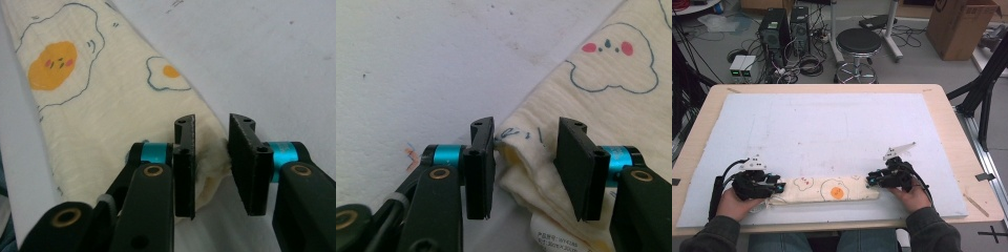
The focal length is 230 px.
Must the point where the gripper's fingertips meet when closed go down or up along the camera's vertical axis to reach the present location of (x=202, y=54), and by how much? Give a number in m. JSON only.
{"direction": "up", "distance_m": 0.050}

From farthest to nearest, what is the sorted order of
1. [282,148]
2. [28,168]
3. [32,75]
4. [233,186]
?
[32,75], [28,168], [233,186], [282,148]

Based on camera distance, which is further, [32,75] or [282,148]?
[32,75]

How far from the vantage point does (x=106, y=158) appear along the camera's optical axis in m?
0.115

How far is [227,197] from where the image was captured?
99mm

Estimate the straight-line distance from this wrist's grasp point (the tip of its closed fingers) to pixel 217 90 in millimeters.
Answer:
30

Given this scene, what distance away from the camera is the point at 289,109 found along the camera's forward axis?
10.5cm

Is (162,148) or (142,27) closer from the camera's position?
(162,148)

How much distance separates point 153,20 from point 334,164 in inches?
5.74

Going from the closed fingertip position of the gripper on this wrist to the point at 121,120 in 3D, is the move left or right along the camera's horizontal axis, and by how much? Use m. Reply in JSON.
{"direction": "left", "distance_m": 0.044}

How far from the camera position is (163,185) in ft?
0.196

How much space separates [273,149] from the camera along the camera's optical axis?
0.074 meters

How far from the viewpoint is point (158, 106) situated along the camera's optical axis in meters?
0.120

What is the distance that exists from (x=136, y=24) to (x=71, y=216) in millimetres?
152

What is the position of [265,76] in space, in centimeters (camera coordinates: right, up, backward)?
(5.2, 2.7, -11.8)

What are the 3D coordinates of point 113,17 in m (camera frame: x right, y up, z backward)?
(-0.041, 0.083, -0.178)

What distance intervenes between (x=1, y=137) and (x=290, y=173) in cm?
18.9

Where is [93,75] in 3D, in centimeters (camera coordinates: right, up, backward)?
(-4.9, 3.4, -15.6)

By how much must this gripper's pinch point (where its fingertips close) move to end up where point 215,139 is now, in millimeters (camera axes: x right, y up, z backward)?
(2, 1, 13)

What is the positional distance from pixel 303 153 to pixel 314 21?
0.304 ft

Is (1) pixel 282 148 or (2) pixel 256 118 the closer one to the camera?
(1) pixel 282 148

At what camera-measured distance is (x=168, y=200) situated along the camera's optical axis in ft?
0.177

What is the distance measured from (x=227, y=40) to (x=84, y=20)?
118 millimetres

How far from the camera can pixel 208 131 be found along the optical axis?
100 mm

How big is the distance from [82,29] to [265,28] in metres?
0.136

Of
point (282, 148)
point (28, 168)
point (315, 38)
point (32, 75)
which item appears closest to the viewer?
point (282, 148)

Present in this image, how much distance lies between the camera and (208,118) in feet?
0.368
